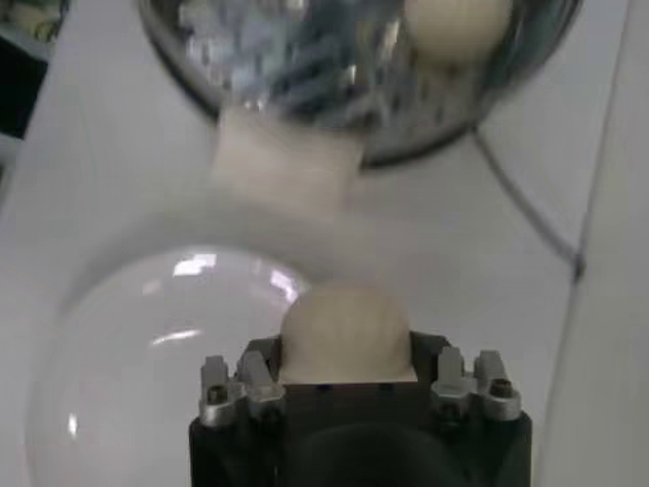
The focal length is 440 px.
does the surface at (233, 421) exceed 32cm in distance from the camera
Nope.
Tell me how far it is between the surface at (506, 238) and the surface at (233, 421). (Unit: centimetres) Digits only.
40.8
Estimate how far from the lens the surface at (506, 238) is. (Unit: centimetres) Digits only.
47.3
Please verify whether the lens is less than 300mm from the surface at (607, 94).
Nope.
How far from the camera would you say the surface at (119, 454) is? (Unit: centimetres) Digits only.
41.0
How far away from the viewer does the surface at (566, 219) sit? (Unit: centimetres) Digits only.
48.2
